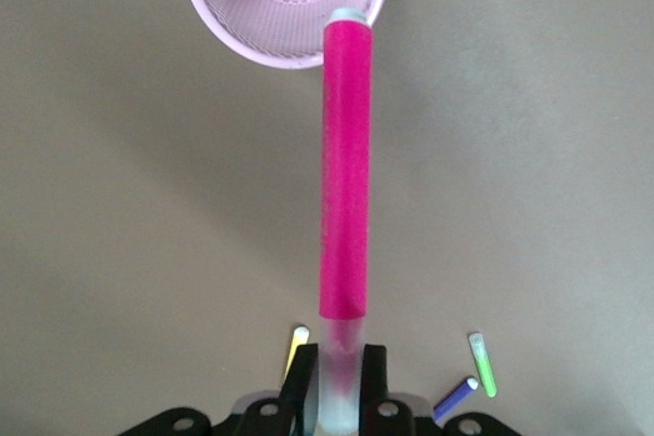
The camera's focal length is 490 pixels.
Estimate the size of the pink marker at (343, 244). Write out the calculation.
Physical size ≈ 13.2 cm
Opposite edges: (339, 434), (348, 9)
Size in pixels = √((348 - 339)² + (434 - 9)²) = 425 px
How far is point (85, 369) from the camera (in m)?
0.528
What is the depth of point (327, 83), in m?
0.142
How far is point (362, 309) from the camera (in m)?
0.155
